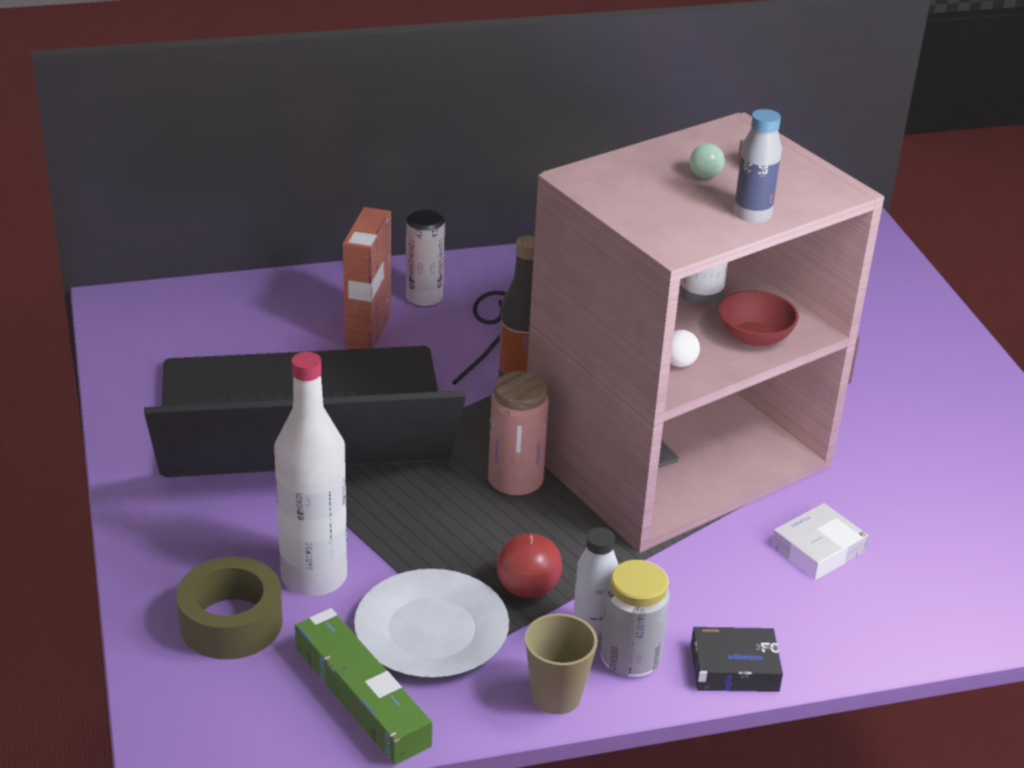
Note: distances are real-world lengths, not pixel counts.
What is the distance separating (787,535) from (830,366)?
0.222 metres

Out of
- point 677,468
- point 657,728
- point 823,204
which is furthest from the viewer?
point 677,468

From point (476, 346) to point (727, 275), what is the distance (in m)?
0.393

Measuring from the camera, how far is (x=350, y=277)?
2261 mm

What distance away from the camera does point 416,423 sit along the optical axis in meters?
1.994

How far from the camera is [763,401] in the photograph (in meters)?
2.213

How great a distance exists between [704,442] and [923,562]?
316mm

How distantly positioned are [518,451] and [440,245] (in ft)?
1.459

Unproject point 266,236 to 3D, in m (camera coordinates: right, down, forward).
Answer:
(-0.355, -0.213, 2.458)

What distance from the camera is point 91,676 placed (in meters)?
2.974

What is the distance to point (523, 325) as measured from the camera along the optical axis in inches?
85.28

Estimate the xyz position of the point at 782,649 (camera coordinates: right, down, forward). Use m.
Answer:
(0.301, 0.296, 1.892)

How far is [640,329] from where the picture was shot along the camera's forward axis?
1861mm

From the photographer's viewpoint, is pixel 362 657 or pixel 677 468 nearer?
pixel 362 657

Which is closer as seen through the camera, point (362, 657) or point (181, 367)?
point (362, 657)

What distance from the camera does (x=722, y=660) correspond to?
1.833m

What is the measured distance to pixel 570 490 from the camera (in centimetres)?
209.8
